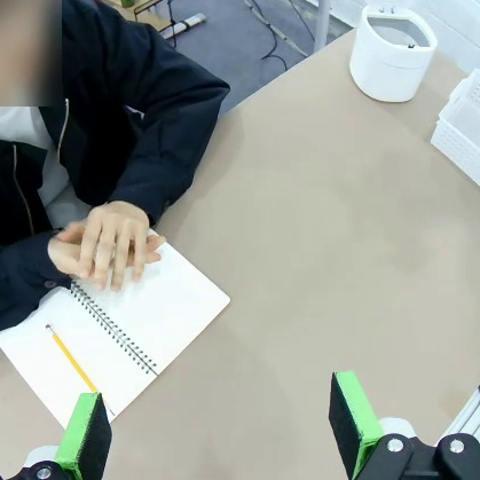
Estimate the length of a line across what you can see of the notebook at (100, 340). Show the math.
Actual size ≈ 28.5 cm
Opposite edges: (35, 392), (194, 266)
Apparent size = √((194 - 35)² + (392 - 266)²) = 203 px
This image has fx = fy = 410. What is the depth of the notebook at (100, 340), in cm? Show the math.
Depth = focal length · actual size / apparent size = 410 · 28.5 / 203 = 57.6 cm
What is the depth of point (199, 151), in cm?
60.4
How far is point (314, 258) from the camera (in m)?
0.57
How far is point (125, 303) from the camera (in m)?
0.57
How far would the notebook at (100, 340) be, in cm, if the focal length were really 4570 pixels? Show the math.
Depth = focal length · actual size / apparent size = 4570 · 28.5 / 203 = 641.6 cm
